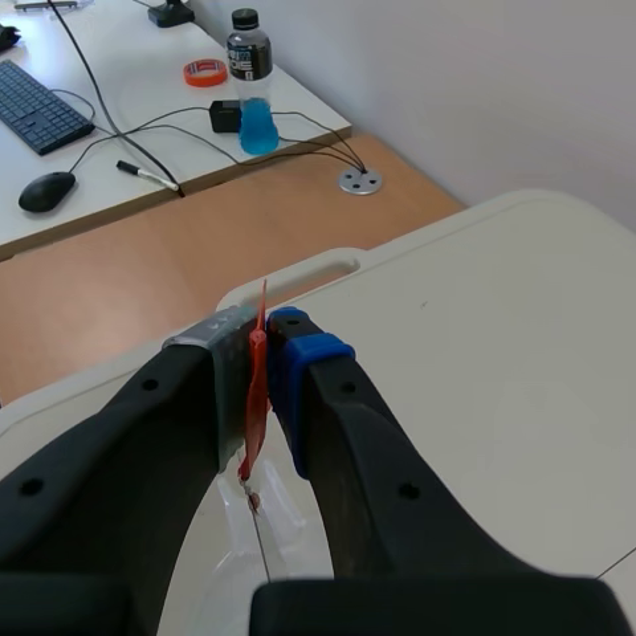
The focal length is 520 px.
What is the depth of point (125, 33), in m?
1.311
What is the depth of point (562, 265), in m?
0.422
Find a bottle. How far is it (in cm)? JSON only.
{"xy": [251, 80], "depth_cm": 83.2}
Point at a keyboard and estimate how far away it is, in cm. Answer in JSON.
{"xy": [27, 105], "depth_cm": 104.2}
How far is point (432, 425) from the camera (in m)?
0.334
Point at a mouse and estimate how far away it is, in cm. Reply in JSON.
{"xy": [47, 192], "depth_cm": 83.3}
